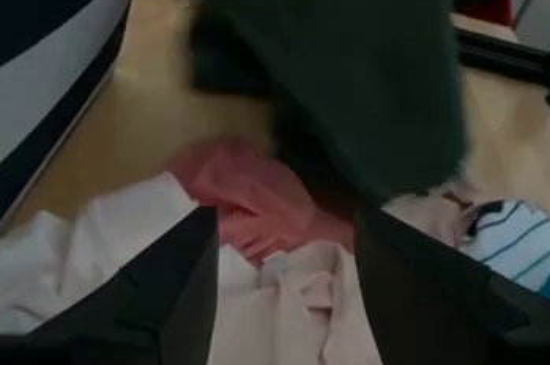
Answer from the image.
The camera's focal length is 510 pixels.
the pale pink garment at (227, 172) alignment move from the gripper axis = left 2 centimeters, down 9 centimeters
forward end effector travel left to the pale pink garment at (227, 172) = 24 centimeters
